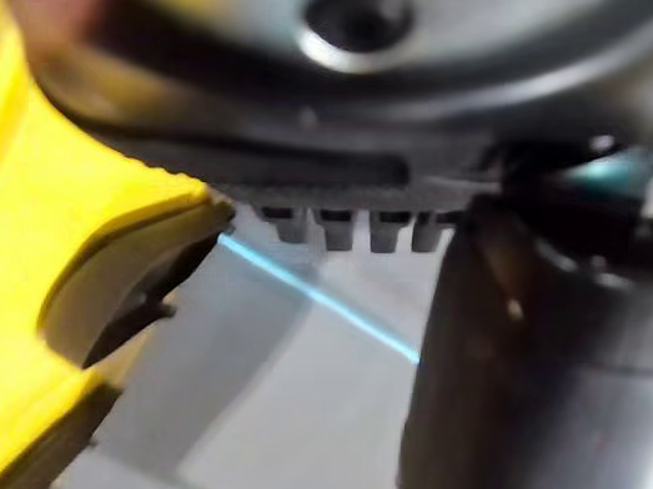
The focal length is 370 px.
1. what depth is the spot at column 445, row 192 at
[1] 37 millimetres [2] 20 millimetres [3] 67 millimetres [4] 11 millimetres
3
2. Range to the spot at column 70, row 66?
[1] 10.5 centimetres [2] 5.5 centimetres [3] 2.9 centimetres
2
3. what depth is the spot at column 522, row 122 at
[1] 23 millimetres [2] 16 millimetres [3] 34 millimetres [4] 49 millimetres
4
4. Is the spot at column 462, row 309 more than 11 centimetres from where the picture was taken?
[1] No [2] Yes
1
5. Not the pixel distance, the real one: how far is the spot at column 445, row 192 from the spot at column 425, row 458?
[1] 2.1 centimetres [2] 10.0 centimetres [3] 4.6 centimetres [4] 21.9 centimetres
3
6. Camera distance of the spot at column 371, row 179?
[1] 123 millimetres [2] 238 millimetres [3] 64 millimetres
3
